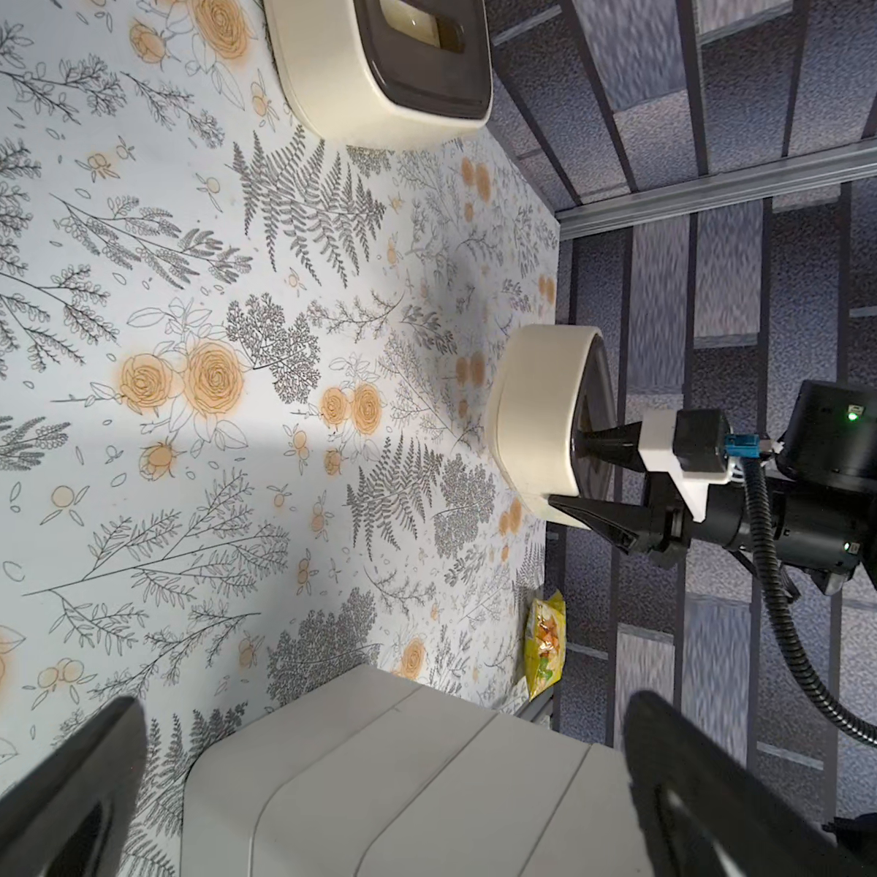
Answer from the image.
**Question:** How much more forward travel do the fingers need to be level with the dark brown lid seen at (x=376, y=68)? A rough figure will do.
**Answer:** 289 mm

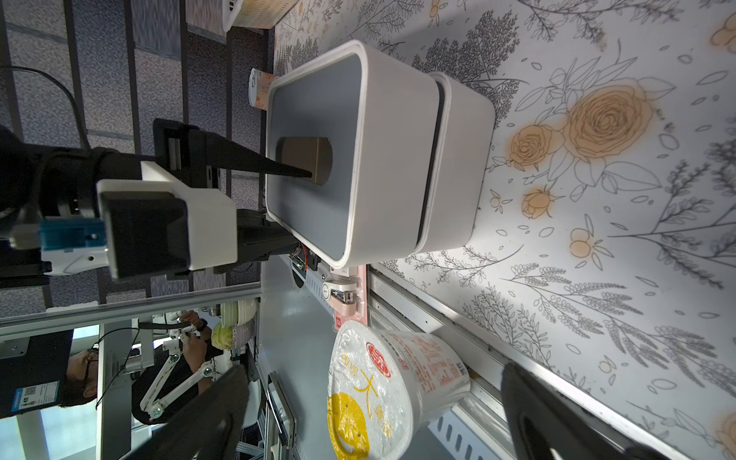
**Question:** How much more forward travel do the fingers need to be level with the top grey tissue box seen at (x=394, y=159)? A rough figure will do.
**Answer:** 91 mm

